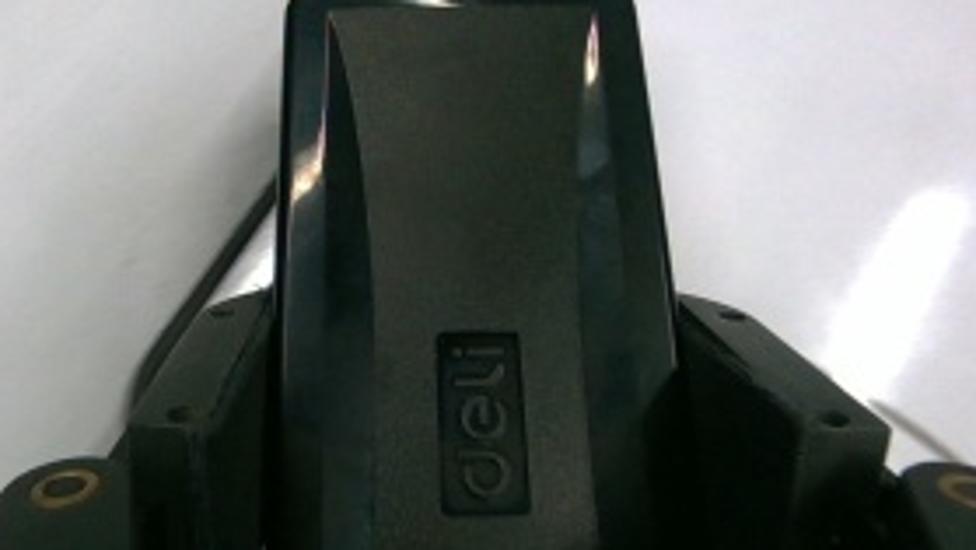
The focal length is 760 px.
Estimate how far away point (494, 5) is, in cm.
9.2
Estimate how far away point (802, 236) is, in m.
0.126
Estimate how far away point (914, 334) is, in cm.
12.1
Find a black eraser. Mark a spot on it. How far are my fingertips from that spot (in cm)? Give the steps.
Where the fingertips would meet: at (467, 352), depth ≈ 11.4 cm
Black eraser: at (477, 338), depth ≈ 7.9 cm
Forward = object depth − fingertip depth = 7.9 − 11.4 = -3.5 cm
Right of the fingertips ≈ -0.2 cm
Down from the fingertips ≈ -0.4 cm
Total distance = √(forward² + right² + down²) = √((-3.5)² + (-0.2)² + (-0.4)²) = 3.5 cm
